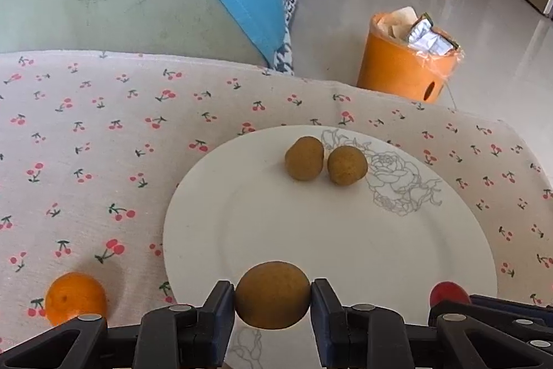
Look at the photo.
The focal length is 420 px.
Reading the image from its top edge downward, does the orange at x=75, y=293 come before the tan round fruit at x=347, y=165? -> no
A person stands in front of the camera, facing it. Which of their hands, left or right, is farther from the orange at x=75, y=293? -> left
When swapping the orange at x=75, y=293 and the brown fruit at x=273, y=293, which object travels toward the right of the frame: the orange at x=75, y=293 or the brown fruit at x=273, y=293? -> the orange
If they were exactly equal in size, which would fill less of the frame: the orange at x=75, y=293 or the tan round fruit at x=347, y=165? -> the tan round fruit
